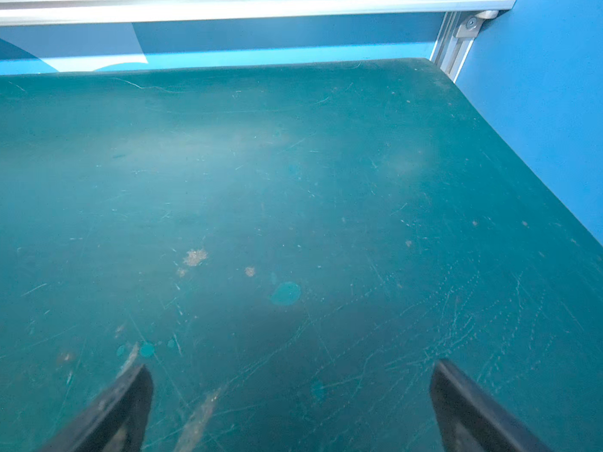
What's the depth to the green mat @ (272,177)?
26.8 cm
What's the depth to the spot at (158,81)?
36.4 cm
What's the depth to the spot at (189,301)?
18.3 cm
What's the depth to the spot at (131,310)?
17.5 cm
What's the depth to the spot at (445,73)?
44.0 cm
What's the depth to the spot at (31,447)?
13.2 cm
